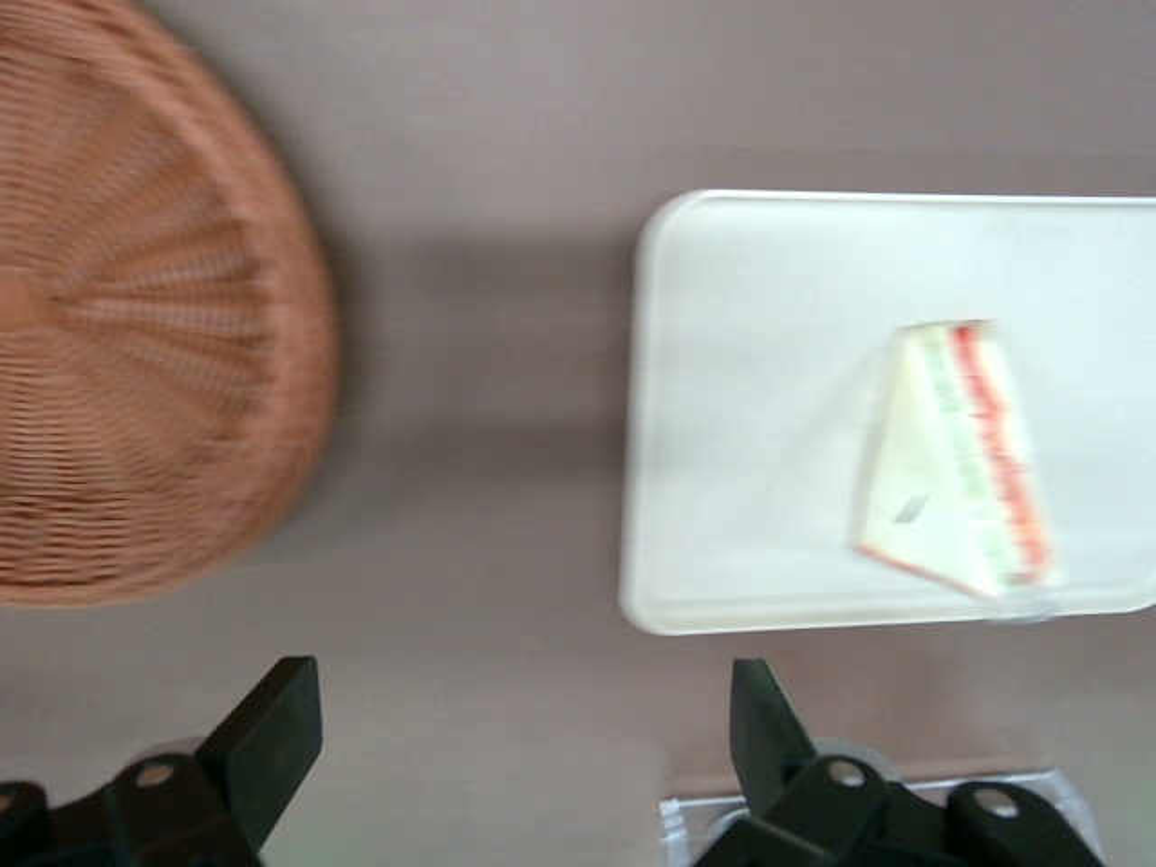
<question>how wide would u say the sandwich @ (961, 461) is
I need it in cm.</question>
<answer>approx. 9.5cm</answer>
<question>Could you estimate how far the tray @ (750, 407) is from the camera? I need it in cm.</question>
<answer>approx. 39.4cm</answer>
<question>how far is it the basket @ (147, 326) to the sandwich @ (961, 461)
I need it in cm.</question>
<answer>approx. 40.4cm</answer>
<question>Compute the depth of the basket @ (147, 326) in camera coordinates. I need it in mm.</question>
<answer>approx. 333mm</answer>
